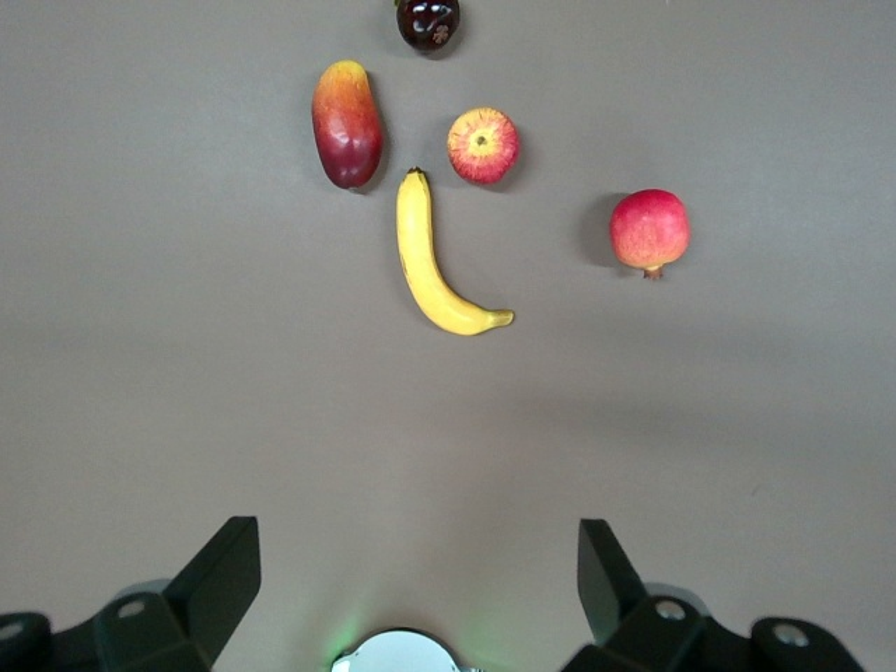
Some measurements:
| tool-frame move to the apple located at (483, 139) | 1.5 inches right, 8.7 inches up, 14.4 inches forward |
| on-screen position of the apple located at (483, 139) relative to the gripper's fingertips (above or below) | above |
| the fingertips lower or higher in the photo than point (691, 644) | higher |
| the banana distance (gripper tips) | 16.7 inches |
